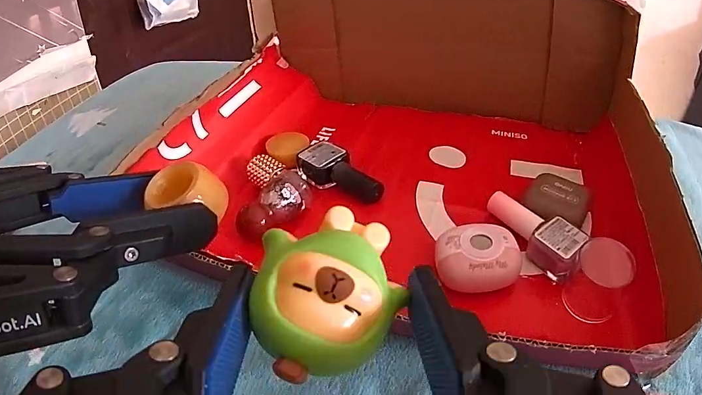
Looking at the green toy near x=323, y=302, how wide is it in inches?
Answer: 1.5
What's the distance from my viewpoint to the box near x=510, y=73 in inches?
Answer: 13.4
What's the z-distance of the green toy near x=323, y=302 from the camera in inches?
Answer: 3.8
